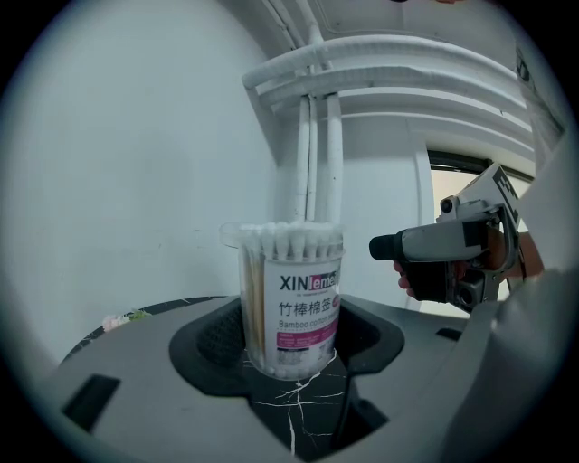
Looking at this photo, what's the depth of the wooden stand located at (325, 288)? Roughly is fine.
not visible

distance from pixel (388, 200) to pixel (188, 232)? Roughly is fine.
115 cm

What's the depth to pixel (213, 272)? Roughly is fine.
64 cm

Give the pixel coordinates of the upright cotton swab container.
(291, 297)

